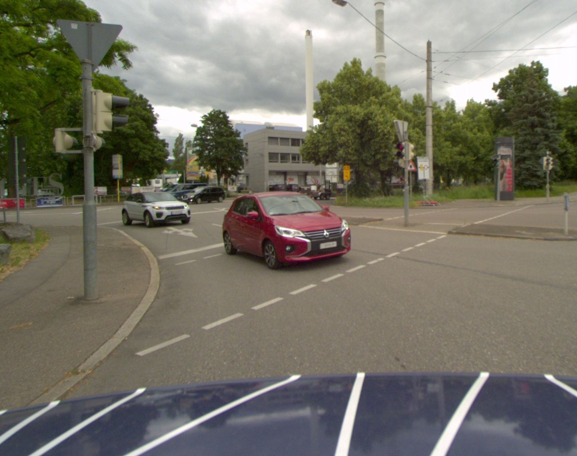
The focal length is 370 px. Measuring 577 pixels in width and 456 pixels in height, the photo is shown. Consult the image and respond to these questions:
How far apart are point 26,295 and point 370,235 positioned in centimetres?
836

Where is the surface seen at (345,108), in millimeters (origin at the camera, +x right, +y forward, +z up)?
(5482, 33336, 11311)

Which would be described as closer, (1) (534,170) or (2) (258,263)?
(2) (258,263)

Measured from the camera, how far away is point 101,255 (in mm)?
10771

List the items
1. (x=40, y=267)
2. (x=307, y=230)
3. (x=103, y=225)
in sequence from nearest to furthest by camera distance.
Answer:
(x=307, y=230) < (x=40, y=267) < (x=103, y=225)

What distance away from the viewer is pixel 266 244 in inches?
280

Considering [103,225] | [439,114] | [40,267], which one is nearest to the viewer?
[40,267]

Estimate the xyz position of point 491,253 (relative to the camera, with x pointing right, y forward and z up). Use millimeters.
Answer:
(4364, 7273, -580)

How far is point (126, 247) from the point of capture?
1250cm

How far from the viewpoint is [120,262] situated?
974 cm

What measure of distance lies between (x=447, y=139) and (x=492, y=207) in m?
32.7

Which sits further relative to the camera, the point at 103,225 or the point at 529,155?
the point at 529,155

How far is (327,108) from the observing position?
3526 cm

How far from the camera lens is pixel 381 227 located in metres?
13.8

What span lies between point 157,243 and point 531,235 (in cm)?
1192

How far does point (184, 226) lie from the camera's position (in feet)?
62.1

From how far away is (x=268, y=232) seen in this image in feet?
23.5

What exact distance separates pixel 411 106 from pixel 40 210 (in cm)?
4133

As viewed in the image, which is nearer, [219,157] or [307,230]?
[307,230]

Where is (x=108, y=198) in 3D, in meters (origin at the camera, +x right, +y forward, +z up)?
(-19.39, 45.81, 3.60)

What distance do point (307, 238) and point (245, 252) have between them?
75.4 inches

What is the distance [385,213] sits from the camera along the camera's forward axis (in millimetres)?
20721

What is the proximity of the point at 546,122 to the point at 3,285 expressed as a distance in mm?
35364
